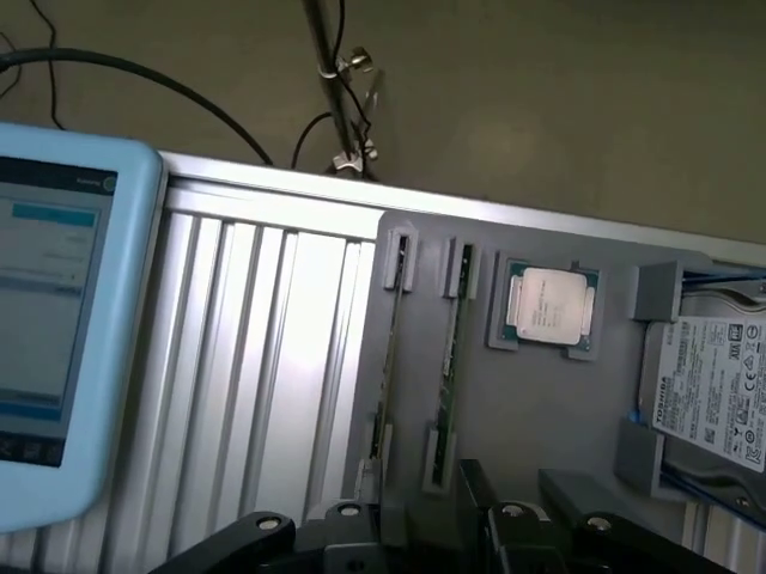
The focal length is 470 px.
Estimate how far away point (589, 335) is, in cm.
27.3
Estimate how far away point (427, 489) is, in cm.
26.3
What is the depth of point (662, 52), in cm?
118.0
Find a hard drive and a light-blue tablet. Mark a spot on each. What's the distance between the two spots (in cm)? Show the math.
Hard drive: at (703, 388), depth ≈ 22.4 cm
Light-blue tablet: at (80, 196), depth ≈ 26.2 cm
Difference across the image ≈ 33.9 cm
Depth difference = 26.2 - 22.4 = 3.8 cm
Distance = √(difference across the image² + depth difference²) = √(33.9² + 3.8²) = 34.1 cm
